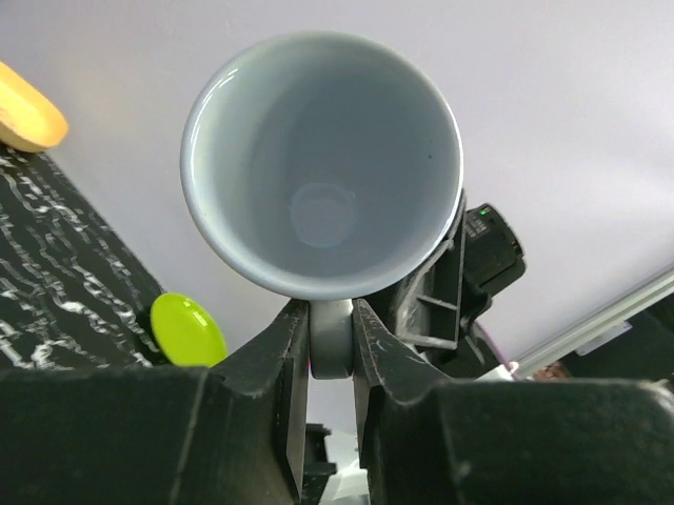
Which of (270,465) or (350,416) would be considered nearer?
(270,465)

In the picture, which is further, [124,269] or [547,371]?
[547,371]

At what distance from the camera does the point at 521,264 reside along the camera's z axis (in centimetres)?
35.0

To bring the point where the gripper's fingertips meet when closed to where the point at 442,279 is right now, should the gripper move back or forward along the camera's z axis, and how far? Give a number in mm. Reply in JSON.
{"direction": "forward", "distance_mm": 102}

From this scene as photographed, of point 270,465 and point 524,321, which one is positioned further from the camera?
point 524,321

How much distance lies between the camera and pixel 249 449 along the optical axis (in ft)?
0.17

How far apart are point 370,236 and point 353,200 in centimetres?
1.9

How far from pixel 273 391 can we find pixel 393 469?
0.86 inches

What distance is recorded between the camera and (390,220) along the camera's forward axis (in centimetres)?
15.1

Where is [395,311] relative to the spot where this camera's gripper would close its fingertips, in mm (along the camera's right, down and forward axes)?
(28, 6, 40)

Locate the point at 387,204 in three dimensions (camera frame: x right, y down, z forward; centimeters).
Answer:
(1.8, -1.9, 15.4)

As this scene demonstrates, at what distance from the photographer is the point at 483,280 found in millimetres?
346

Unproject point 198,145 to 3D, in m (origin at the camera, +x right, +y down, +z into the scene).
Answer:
(-0.043, -0.034, 0.127)

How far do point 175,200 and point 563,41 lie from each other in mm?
673

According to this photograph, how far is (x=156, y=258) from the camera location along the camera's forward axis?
70.2 cm

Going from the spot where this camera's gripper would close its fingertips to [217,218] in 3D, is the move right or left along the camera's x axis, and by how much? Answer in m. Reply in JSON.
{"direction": "left", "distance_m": 0.035}

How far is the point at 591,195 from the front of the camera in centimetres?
69.0

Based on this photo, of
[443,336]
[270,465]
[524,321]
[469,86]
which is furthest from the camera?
[524,321]

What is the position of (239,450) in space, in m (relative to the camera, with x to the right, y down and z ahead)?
(-0.012, 0.025, 0.051)

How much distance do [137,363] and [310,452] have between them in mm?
246

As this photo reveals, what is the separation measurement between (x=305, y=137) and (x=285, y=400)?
0.358 feet

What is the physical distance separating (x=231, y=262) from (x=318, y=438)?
0.41m

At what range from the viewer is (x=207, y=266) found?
0.73 metres

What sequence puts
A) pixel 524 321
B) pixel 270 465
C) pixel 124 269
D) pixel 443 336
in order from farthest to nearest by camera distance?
1. pixel 524 321
2. pixel 124 269
3. pixel 443 336
4. pixel 270 465

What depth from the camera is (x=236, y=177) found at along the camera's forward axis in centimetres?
14.1

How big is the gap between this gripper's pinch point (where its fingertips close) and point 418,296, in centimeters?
8.2

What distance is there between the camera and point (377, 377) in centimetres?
8.0
